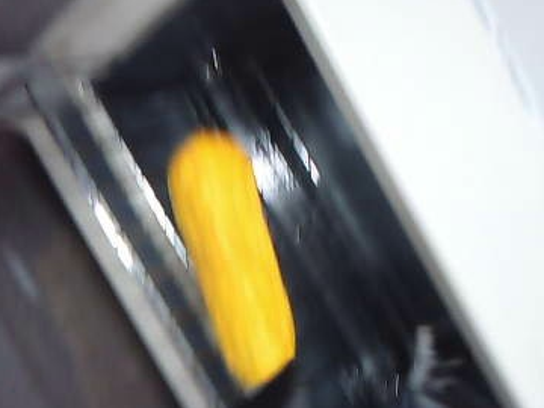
What's the distance to the oven near (x=475, y=144) from the camera position? In centimeters, please. Roughly is fine. Tell me briefly. Roughly 34 cm.
I want to know how far pixel (x=37, y=250) is from the camera. In centimeters, please. Roughly is fine. Tell me briefly. The camera is 39 cm from pixel (x=37, y=250).
Let me know the depth of the corn near (x=228, y=257). In centimeters, please. Roughly is fine. Tell me briefly. Looks like 33 cm.
i need the depth for pixel (x=345, y=103)
In centimeters, please. Roughly is fine. Tell me briefly. That's 29 cm.
So which is further, pixel (x=160, y=120) or pixel (x=209, y=266)? Tell me briefly. Pixel (x=160, y=120) is the more distant one.
Which one is deeper in the image, pixel (x=212, y=281) or pixel (x=383, y=358)? Tell me briefly. Farther: pixel (x=383, y=358)
